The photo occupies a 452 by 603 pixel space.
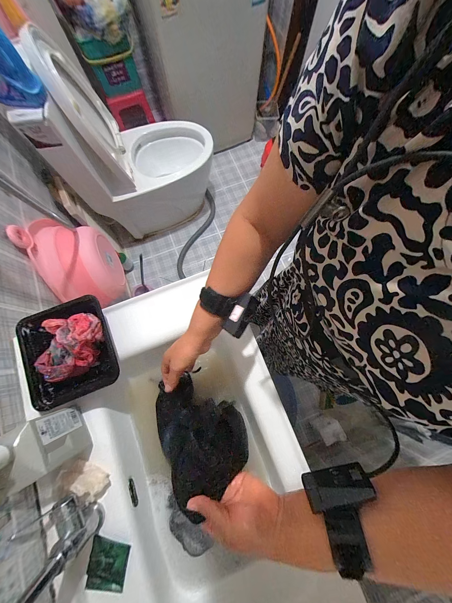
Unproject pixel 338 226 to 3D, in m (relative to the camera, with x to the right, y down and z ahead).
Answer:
(0.105, -0.070, 0.203)

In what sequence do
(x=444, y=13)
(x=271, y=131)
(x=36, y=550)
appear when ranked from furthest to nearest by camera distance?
(x=271, y=131), (x=36, y=550), (x=444, y=13)

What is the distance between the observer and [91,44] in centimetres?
103.2

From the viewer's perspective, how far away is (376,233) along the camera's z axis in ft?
0.59

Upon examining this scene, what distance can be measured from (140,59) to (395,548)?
2.03 meters

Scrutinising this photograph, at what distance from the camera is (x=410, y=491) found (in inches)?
9.21

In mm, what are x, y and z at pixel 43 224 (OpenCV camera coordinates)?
(-573, -242, 687)

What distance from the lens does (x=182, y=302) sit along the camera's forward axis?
544 millimetres

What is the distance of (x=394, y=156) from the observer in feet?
0.47

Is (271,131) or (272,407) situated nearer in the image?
(272,407)

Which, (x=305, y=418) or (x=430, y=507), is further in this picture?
(x=305, y=418)

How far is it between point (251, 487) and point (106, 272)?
0.80 meters

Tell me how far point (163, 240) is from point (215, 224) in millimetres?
357

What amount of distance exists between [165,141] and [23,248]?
3.145ft

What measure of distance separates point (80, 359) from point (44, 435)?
0.426ft

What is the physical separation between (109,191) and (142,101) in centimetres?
95.2

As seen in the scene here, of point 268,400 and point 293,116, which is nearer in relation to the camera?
point 293,116

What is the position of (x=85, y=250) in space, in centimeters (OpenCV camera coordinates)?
(-49.6, -18.1, 77.0)

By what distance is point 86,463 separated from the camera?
445 mm

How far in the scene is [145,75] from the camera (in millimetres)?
1382

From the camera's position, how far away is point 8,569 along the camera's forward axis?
0.33 metres

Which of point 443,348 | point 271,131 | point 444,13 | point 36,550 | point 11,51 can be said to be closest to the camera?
point 444,13

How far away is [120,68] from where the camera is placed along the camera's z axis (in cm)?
121.0
